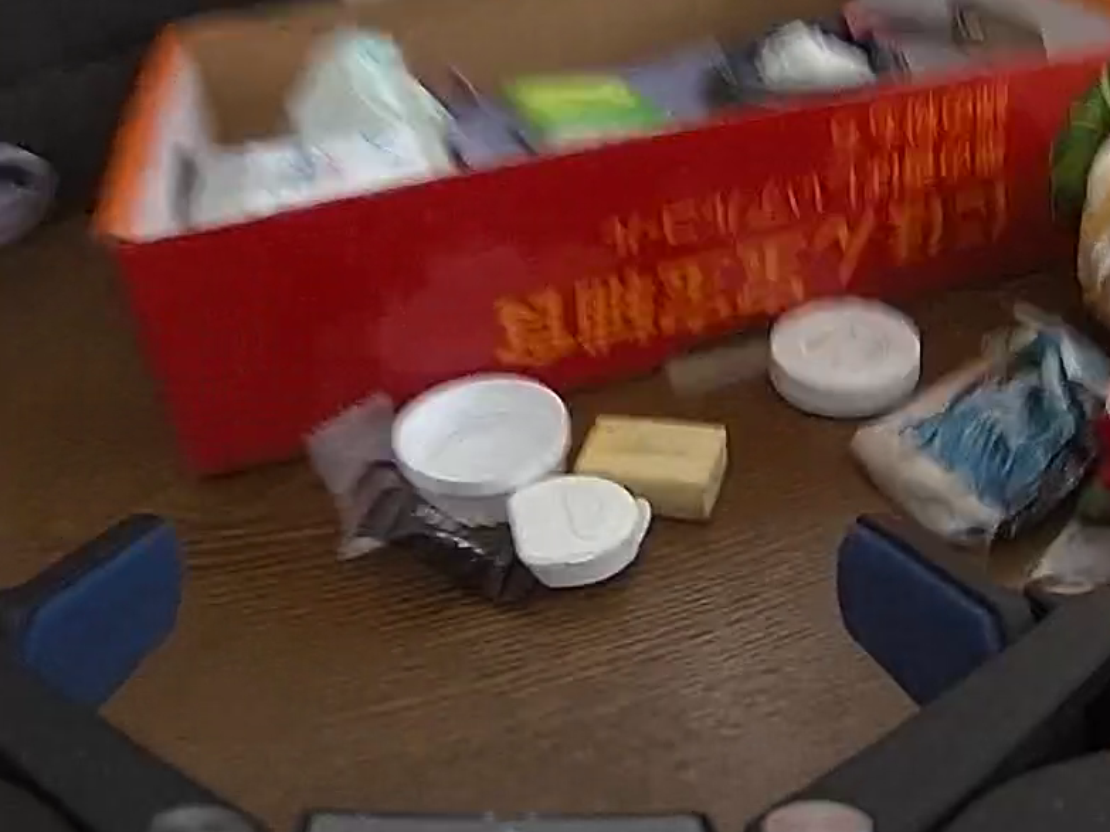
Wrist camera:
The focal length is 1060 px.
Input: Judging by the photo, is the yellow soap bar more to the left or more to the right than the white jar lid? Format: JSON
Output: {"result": "left"}
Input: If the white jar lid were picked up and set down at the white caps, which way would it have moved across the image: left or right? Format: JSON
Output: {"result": "left"}
